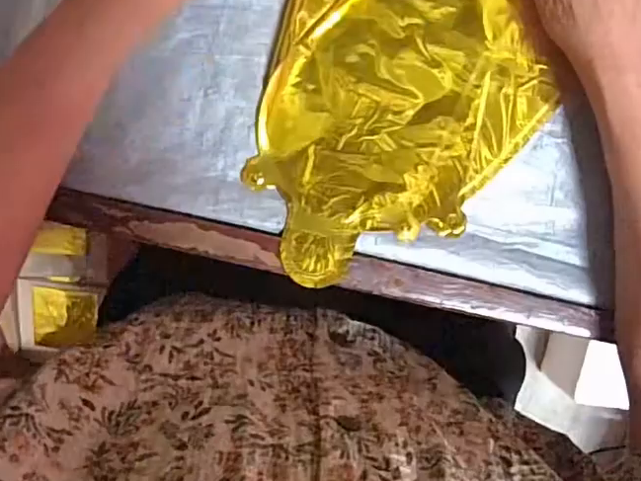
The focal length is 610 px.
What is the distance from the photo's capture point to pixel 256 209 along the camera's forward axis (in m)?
0.35

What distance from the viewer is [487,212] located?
367mm

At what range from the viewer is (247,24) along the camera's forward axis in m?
0.35

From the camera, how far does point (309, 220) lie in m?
0.35

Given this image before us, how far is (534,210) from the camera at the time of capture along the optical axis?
370 millimetres

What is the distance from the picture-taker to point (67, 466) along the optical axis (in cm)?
22.1

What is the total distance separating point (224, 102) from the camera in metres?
0.35

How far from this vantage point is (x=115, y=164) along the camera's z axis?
348 millimetres
